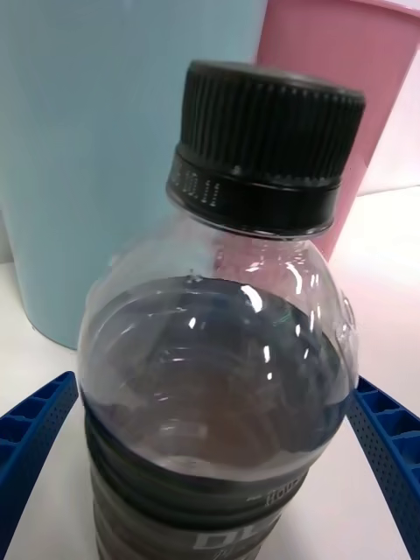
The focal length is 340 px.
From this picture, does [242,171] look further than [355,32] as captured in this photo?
No

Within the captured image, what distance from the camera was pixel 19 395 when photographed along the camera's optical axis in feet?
0.676

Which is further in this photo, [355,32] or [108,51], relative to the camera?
[355,32]

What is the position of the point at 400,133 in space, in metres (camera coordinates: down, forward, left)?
(-0.251, 0.576, -0.324)

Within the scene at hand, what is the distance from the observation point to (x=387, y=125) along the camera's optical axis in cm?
54.7

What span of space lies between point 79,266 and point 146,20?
0.123 metres

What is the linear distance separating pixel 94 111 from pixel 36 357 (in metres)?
0.165

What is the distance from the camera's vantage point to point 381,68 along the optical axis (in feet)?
0.731

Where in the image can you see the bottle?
(210,350)

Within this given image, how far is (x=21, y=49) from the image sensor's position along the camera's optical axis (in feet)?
0.449

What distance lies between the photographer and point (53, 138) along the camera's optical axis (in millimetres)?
156

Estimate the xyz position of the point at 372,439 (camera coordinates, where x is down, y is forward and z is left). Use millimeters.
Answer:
(51, 111, -53)

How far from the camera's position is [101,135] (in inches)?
6.09

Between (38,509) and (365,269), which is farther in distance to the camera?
(365,269)

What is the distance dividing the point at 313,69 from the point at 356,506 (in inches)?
10.04

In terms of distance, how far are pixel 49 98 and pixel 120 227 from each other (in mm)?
65

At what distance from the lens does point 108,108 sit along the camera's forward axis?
14.8 centimetres

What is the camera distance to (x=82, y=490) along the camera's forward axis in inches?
6.60
